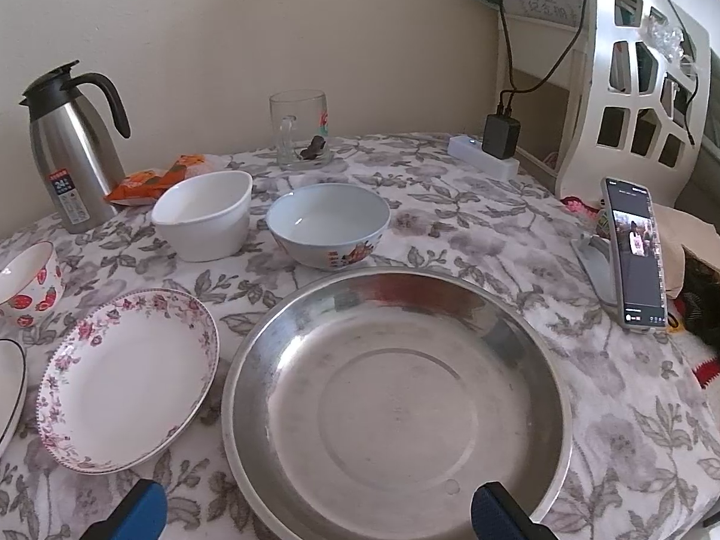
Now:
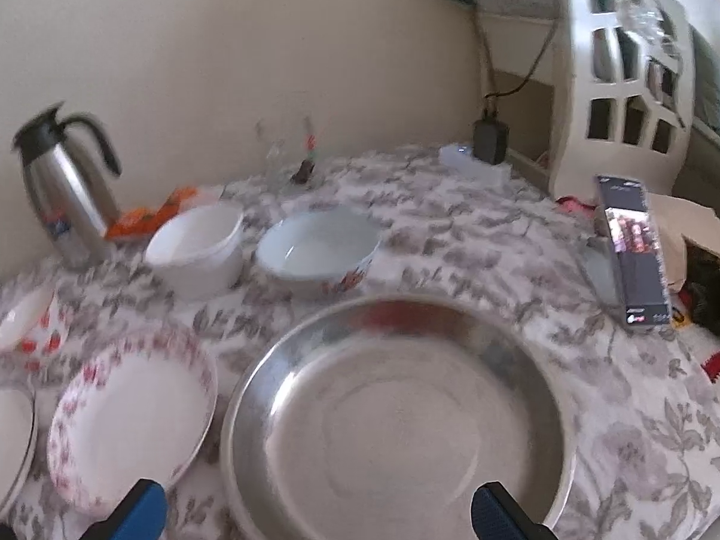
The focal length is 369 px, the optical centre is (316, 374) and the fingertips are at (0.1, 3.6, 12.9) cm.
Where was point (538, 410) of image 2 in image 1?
[538, 395]
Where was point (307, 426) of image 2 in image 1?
[308, 392]
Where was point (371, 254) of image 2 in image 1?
[381, 229]
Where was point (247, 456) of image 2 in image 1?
[248, 420]
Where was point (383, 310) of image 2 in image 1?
[388, 284]
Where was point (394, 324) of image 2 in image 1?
[399, 299]
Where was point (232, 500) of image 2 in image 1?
[231, 463]
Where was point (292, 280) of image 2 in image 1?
[301, 248]
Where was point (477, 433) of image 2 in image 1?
[477, 412]
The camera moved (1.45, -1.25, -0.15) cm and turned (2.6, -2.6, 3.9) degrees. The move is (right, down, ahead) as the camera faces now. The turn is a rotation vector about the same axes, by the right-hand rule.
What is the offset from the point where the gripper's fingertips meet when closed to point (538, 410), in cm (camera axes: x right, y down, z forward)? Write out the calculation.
Same point in image 1: (538, 395)
Lens distortion: noticeable, but triangulation still works here
Without the rotation = (538, 395) rotated by (-2.6, 2.6, -3.9) degrees = (564, 396)
Disparity in x = 564 - 538 = 26 px
Pixels from centre = 564 - 316 = 248 px
Depth = (focal length * move right - pixels from centre * move ahead) / disparity = (369 * 1.45 - 248 * (-0.15)) / 26 = (535.05 - (-37.2)) / 26 = 572.25 / 26 = 22.0 cm
Right of the camera ~ 15.3 cm
Down from the camera ~ 2.5 cm
From the fingertips = (right, down, depth) - fingertips = (15.3, 2.5, 22.0) - (0.1, 3.6, 12.9) = (15.2, -1.1, 9.1) cm
Would closing now pinch that exact spot? no
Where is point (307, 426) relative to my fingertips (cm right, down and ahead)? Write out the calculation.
Same point in image 1: (308, 392)
Lens distortion: small
Without the rotation = (308, 392) rotated by (-2.6, 2.6, -3.9) degrees = (327, 409)
Disparity in x = 327 - 307 = 20 px
Pixels from centre = 327 - 316 = 11 px
Depth = (focal length * move right - pixels from centre * move ahead) / disparity = (369 * 1.45 - 11 * (-0.15)) / 20 = (535.05 - (-1.65)) / 20 = 536.7 / 20 = 26.8 cm
Right of the camera = (x - centre x) * depth / focal length = (307 - 316) * 26.8 / 369 = -0.7 cm
Down from the camera = (y - centre y) * depth / focal length = (426 - 374) * 26.8 / 369 = 3.8 cm
From the fingertips = (right, down, depth) - fingertips = (-0.7, 3.8, 26.8) - (0.1, 3.6, 12.9) = (-0.8, 0.2, 13.9) cm
Would closing now pinch that exact spot? no
